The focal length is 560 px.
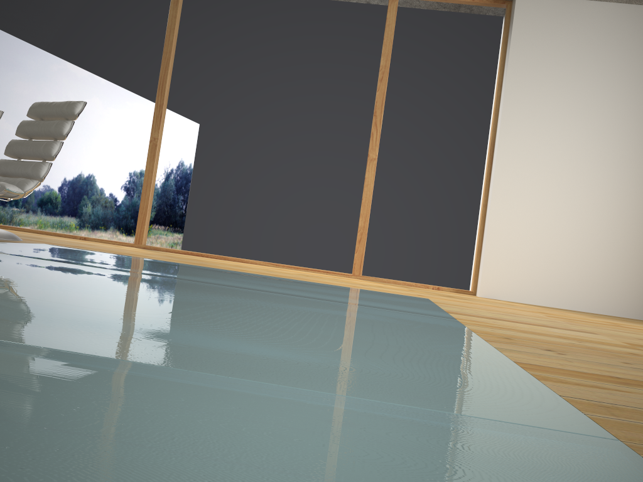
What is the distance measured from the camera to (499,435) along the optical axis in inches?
28.4

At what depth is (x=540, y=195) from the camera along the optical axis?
4366mm

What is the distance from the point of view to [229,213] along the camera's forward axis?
4728 mm

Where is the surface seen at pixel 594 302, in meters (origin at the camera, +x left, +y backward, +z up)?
(-2.10, -4.29, -0.60)

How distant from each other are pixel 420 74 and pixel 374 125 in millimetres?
571

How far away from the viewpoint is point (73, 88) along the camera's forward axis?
4908 mm

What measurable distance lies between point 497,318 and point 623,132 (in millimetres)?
2626

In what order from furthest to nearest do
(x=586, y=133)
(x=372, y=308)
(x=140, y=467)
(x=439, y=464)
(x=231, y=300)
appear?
(x=586, y=133)
(x=372, y=308)
(x=231, y=300)
(x=439, y=464)
(x=140, y=467)

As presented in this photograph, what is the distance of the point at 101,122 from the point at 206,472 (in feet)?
16.0

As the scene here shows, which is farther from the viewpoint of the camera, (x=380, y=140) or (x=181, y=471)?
(x=380, y=140)

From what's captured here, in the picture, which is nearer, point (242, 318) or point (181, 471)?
point (181, 471)

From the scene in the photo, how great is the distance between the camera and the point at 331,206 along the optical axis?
465 centimetres

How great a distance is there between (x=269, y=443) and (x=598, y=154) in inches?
175

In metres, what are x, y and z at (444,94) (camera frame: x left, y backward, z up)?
(-1.03, -4.63, 1.08)

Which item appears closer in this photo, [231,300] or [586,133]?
[231,300]

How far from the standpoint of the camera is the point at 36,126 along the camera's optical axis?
3.75m

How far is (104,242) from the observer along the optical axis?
4784 mm

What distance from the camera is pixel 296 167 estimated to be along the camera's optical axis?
4700 mm

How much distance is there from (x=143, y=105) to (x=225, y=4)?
1136 millimetres

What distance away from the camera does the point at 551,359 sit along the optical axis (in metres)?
1.47

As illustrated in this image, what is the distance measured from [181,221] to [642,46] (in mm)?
3983

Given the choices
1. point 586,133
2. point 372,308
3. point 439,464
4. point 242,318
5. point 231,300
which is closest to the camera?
point 439,464

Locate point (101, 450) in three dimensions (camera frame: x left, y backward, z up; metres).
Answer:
(0.20, -0.51, -0.21)
